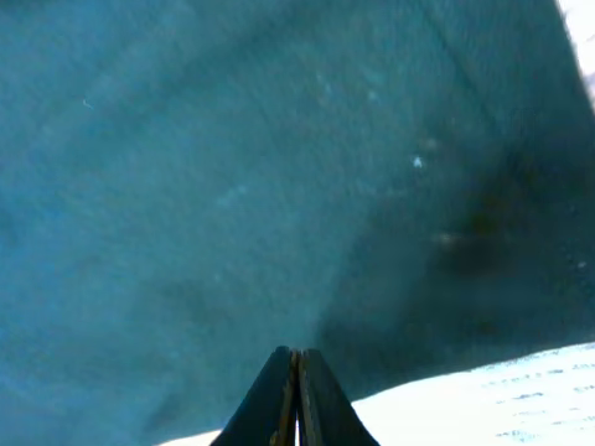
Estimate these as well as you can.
1. nearer the camera? the surface at (521, 289) or the surface at (242, 418)
The surface at (242, 418).
2. If I'm looking through this camera, how far away is the surface at (414, 352)? Give it in inches. Roughly is fine.
5 inches.
3. At what distance from the camera does the surface at (140, 203) appear? Give it in inches. Roughly is fine.
6 inches.
4. I want to know how far the surface at (470, 409) is from the camera. Give it in inches. Roughly is fine.
5 inches.
5. What's the depth to the surface at (220, 56)? Give it in inches. Roughly is fine.
5 inches.
6. i need the depth for the surface at (175, 63)
Give it in inches. Roughly is fine.
6 inches.
7. In three-dimensional space, how far apart are the surface at (175, 63) and the surface at (140, 203)? Give it in inches. Roughly is fine.
2 inches.
